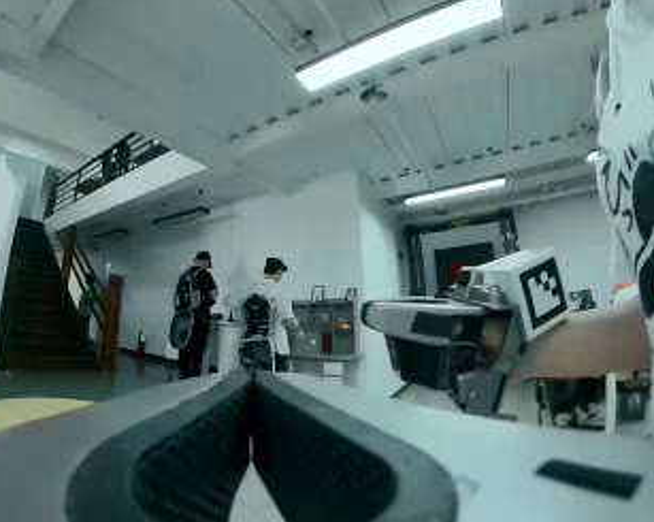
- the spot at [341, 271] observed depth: 3.72 metres
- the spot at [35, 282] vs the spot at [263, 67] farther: The spot at [35, 282]
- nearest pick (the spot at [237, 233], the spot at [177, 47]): The spot at [177, 47]
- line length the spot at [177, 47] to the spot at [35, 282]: 4.39 metres
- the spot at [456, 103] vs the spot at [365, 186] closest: The spot at [456, 103]
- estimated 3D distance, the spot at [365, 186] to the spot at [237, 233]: 1.85 metres
